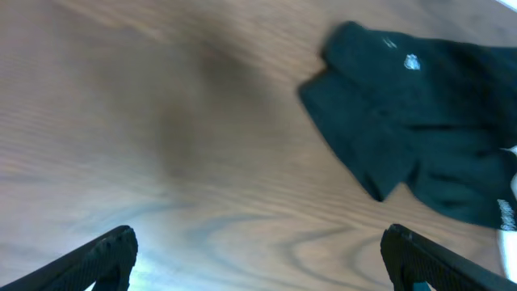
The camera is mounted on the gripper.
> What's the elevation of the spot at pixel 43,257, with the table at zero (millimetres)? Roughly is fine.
0 millimeters
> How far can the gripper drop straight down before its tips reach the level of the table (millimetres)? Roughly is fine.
220 millimeters
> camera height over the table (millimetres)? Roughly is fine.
314 millimeters
